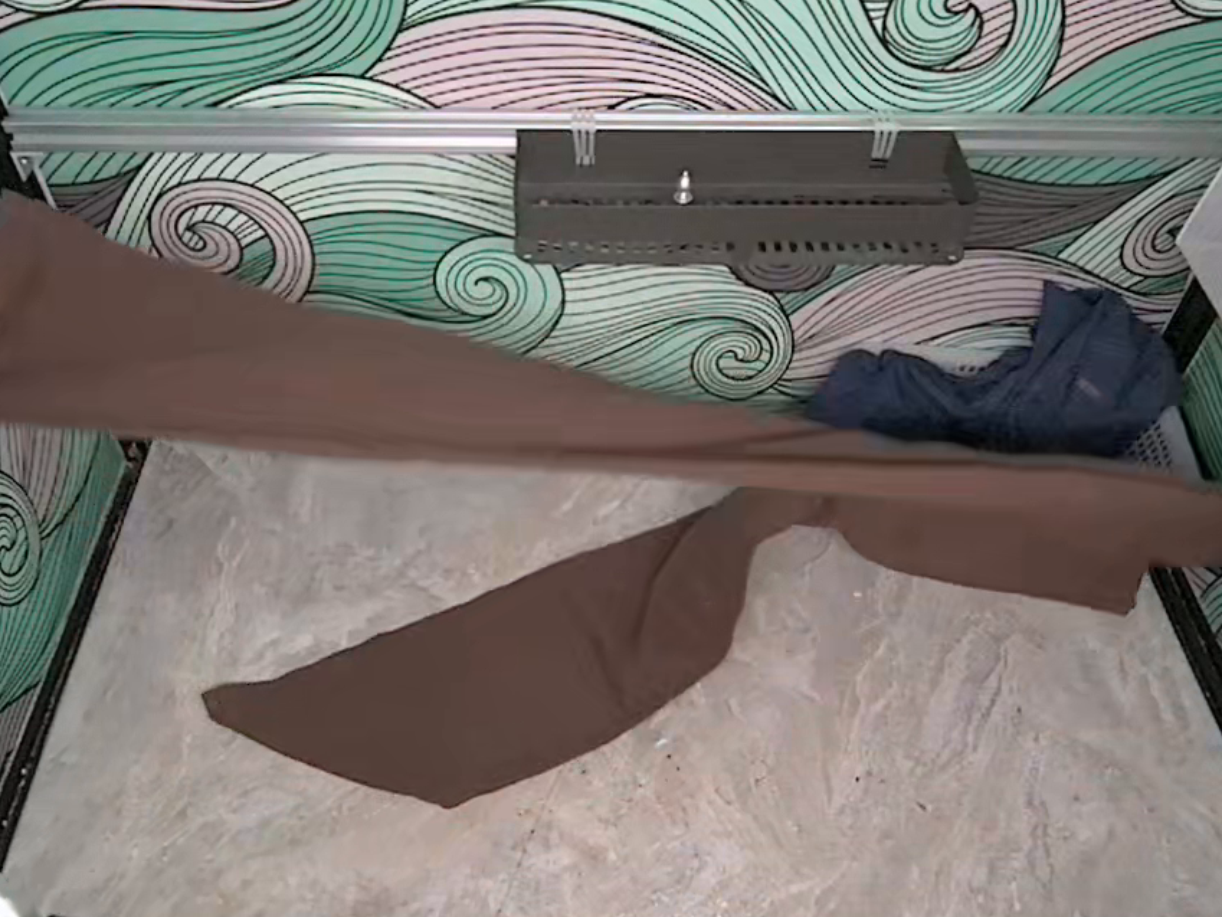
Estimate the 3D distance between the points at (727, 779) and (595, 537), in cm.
31.6
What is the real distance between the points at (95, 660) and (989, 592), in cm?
90.5
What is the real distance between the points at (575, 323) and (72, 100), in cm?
53.8
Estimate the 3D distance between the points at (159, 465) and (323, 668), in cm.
36.8
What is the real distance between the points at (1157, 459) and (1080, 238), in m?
0.252
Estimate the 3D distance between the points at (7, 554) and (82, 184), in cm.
37.3
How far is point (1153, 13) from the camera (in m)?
0.922
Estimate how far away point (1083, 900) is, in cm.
89.6
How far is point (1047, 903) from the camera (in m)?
0.892
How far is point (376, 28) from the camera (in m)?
0.929
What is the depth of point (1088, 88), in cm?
97.3
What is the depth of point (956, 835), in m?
0.928
